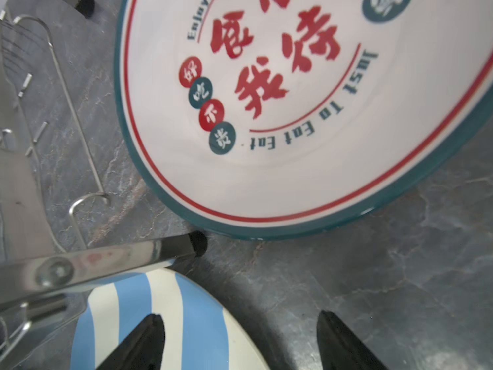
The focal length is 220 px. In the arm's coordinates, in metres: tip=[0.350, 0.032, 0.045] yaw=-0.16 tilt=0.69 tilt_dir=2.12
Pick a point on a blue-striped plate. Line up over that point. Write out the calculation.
Blue-striped plate: pixel (212, 364)
Going straight down, the gripper lands at: (265, 295)
Error right in the picture ~ -0.033 m
Error up in the picture ~ -0.043 m
Picture right, in the arm's axes = (cos(yaw), sin(yaw)) = (cos(-0.16), sin(-0.16)) = (0.987, -0.159)
Picture up, in the arm's axes = (-sin(yaw), cos(yaw)) = (0.159, 0.987)
Move = error right * picture right + error up * picture up = -0.033 * (0.987, -0.159) + (-0.043) * (0.159, 0.987) = (-0.039, -0.037) m
Goal = tip + move = (0.350, 0.032) + (-0.039, -0.037) = (0.311, -0.005) m
Length of the move = sqrt((-0.039)**2 + (-0.037)**2) = 0.054 m
Lined up to begin with (within 0.02 m)? 0.054 >= 0.02, so no
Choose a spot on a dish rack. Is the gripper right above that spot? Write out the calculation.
Dish rack: pixel (10, 284)
Going straight down, the gripper lands at: (265, 295)
Error right in the picture ~ -0.041 m
Error up in the picture ~ 0.027 m
Picture right, in the arm's axes = (cos(yaw), sin(yaw)) = (cos(-0.16), sin(-0.16)) = (0.987, -0.159)
Picture up, in the arm's axes = (-sin(yaw), cos(yaw)) = (0.159, 0.987)
Move = error right * picture right + error up * picture up = -0.041 * (0.987, -0.159) + 0.027 * (0.159, 0.987) = (-0.036, 0.033) m
Goal = tip + move = (0.350, 0.032) + (-0.036, 0.033) = (0.314, 0.065) m
Length of the move = sqrt((-0.036)**2 + 0.033**2) = 0.049 m
Lined up (within 0.02 m)? 0.049 >= 0.02, so no
